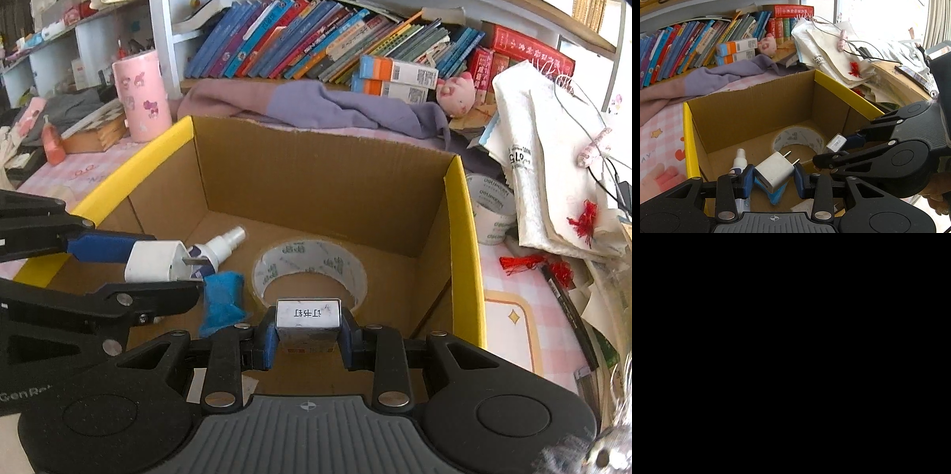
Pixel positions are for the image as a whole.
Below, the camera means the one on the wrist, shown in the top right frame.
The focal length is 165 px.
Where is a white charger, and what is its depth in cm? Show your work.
Pixel: (775, 172)
Opposite edges: (767, 157), (786, 182)
Apparent span = √((786 - 767)² + (182 - 157)²) = 31 px
Physical span ≈ 2.6 cm
Depth = focal length · physical span / apparent span = 165 · 2.6 / 31 = 13.8 cm
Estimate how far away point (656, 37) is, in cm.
39.2
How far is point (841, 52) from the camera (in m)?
0.47
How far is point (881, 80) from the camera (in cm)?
39.1
